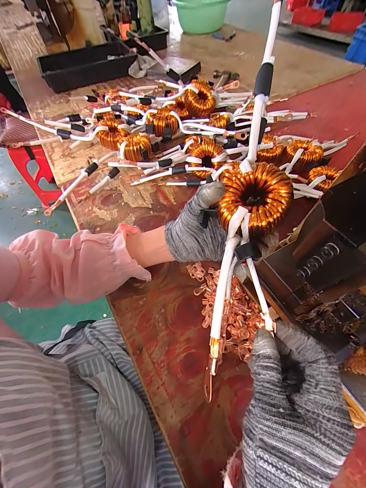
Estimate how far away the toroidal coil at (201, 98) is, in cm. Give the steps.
Opposite edges: (198, 79), (198, 118)
Actual span ≈ 9.7 cm
Apparent span = 118 − 79 = 39 px
Focal length ≈ 200 px
Depth = focal length × actual span / apparent span = 200 × 9.7 / 39 = 49.7 cm
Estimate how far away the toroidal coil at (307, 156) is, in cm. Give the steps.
Opposite edges: (284, 151), (323, 151)
Actual span ≈ 9.0 cm
Apparent span = 323 − 284 = 39 px
Depth = focal length × actual span / apparent span = 200 × 9.0 / 39 = 46.2 cm
